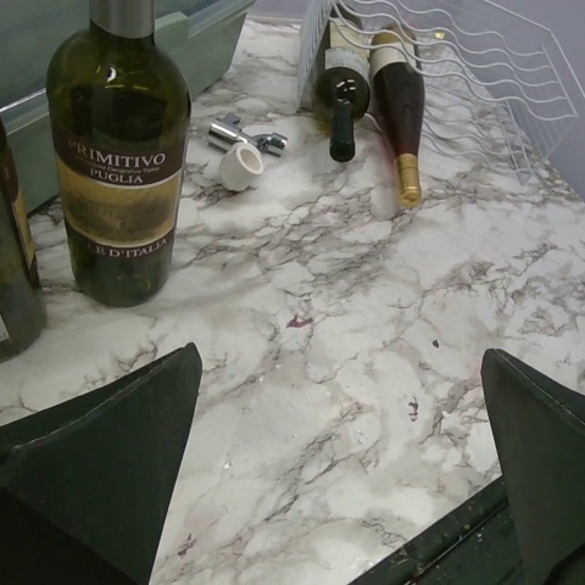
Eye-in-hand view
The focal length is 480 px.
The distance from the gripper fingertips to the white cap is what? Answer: 35.9 cm from the fingertips.
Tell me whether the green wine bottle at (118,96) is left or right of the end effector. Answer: My answer: left.
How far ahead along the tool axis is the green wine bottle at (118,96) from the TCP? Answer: Around 15.4 cm forward.
